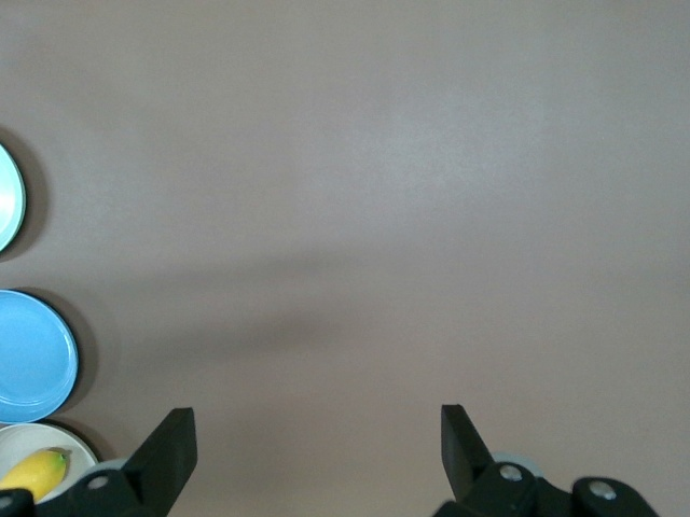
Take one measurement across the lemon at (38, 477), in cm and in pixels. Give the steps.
Physical size ≈ 5.8 cm
Edges: (23, 458), (50, 491)
Size in pixels = sqrt((50 - 23)^2 + (491 - 458)^2) = 43 px
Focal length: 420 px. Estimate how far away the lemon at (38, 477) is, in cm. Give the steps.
Distance = focal length * physical size / size in pixels = 420 * 5.8 / 43 = 56.7 cm
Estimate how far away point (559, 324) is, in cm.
57.4
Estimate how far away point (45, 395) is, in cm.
59.8
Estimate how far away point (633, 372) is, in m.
0.58
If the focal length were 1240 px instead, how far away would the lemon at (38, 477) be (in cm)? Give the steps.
Distance = focal length * physical size / size in pixels = 1240 * 5.8 / 43 = 167.3 cm
